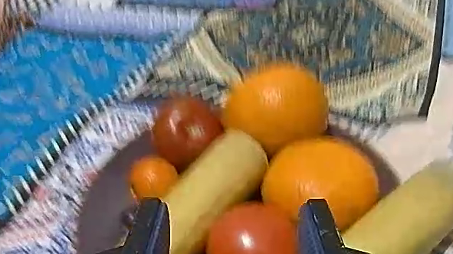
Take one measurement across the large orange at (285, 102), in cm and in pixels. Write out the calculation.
Actual size: about 6.5 cm
Edges: (225, 128), (324, 87)
Size in the image = sqrt((324 - 225)^2 + (128 - 87)^2) = 107 px
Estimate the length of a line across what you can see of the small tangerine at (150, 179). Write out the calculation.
Actual size: about 2.9 cm
Edges: (136, 200), (165, 159)
Size in the image = sqrt((165 - 136)^2 + (200 - 159)^2) = 50 px
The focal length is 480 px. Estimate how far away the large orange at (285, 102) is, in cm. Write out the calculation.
Depth = focal length * actual size / size in the image = 480 * 6.5 / 107 = 29.2 cm
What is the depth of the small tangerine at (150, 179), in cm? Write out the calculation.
Depth = focal length * actual size / size in the image = 480 * 2.9 / 50 = 27.8 cm
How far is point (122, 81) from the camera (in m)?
0.428
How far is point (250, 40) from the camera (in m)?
0.437
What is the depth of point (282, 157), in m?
0.260
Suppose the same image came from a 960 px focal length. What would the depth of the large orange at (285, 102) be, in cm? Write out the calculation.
Depth = focal length * actual size / size in the image = 960 * 6.5 / 107 = 58.3 cm
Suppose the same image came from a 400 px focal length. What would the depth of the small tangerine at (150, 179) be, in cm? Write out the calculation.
Depth = focal length * actual size / size in the image = 400 * 2.9 / 50 = 23.2 cm
